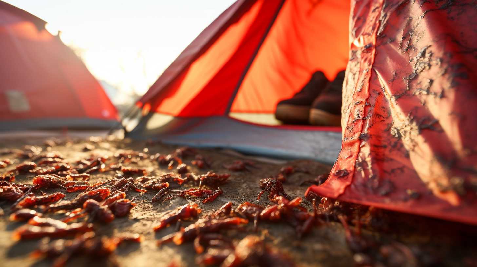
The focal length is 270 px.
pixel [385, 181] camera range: 41.7 cm.
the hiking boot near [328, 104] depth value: 79.5 cm.
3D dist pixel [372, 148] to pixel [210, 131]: 69.9 cm.
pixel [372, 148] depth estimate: 45.2 cm.
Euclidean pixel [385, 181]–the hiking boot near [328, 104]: 41.4 cm.
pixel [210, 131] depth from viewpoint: 106.1 cm.
